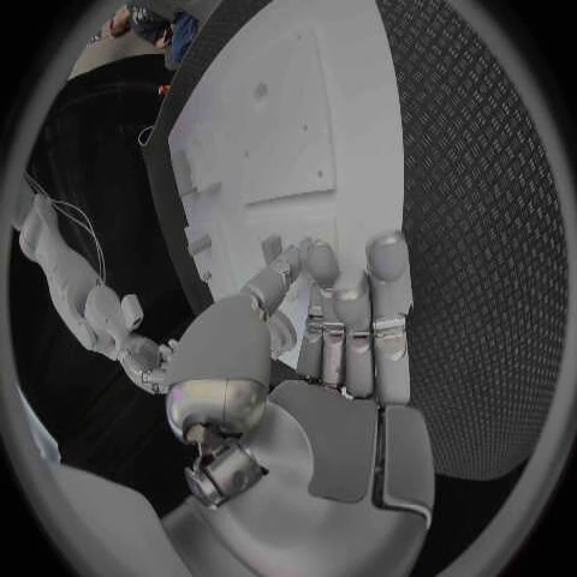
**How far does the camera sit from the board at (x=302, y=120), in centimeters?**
About 9.9 cm

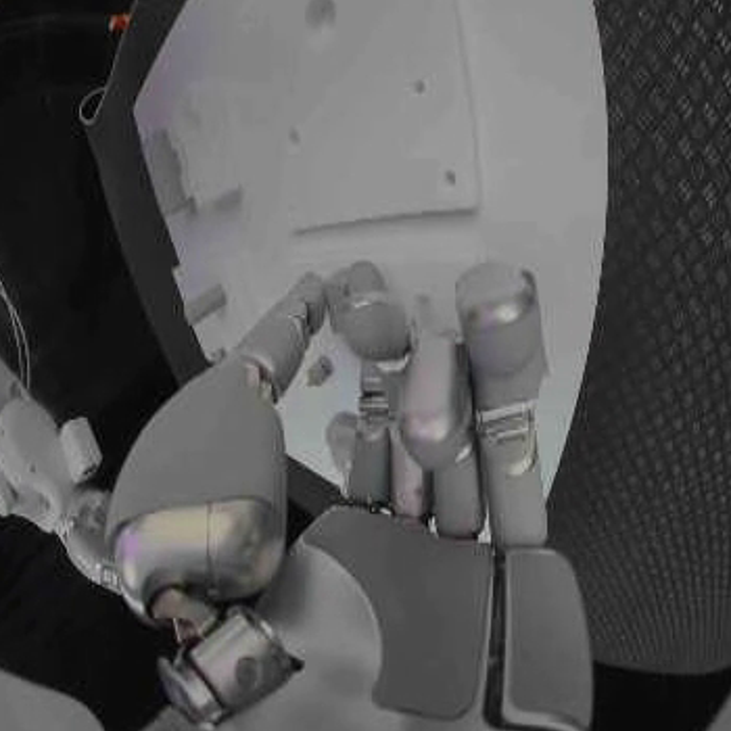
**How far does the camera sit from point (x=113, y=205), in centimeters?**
About 38.2 cm

